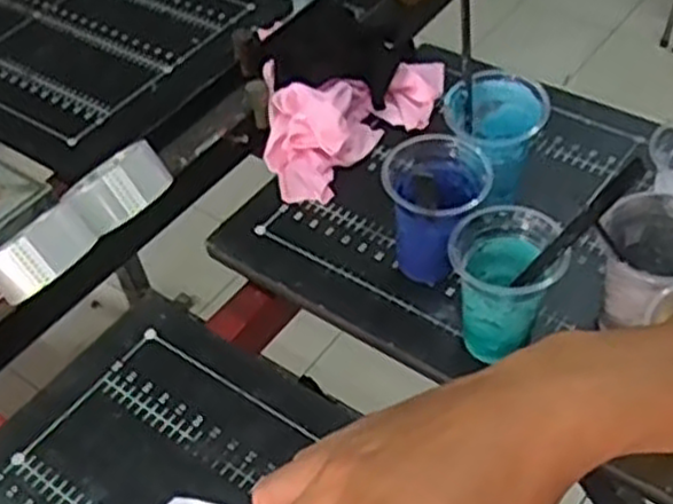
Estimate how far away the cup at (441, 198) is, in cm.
73.4
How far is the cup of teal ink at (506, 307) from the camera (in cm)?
68.0
